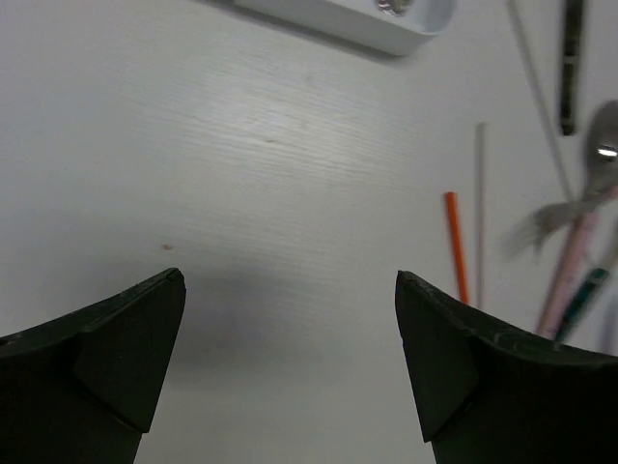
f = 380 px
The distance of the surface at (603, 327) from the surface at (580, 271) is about 2.4 inches.
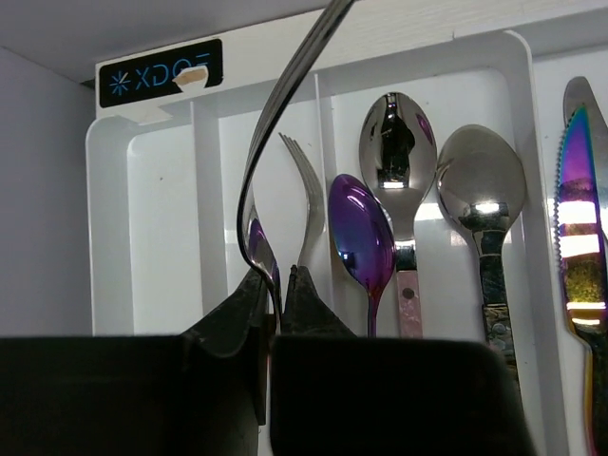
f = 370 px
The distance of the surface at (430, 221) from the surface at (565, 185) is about 2.7 inches.
